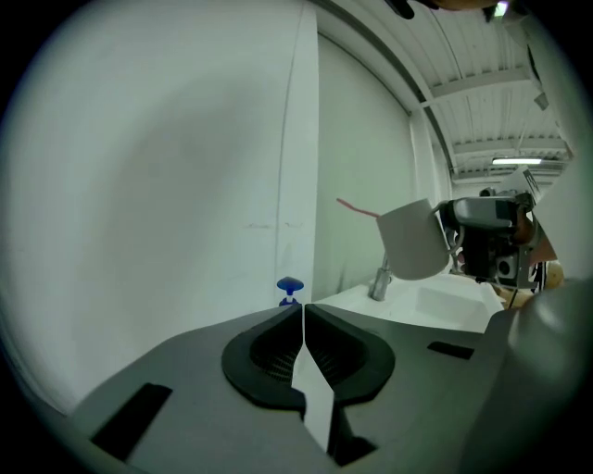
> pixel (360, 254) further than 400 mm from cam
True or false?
True
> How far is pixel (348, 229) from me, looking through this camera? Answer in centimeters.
58 cm
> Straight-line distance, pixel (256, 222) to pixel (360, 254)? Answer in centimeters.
54 cm
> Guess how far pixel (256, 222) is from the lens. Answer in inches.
10 in
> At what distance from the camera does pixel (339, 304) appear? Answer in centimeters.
39 cm
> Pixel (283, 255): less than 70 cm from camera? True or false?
True
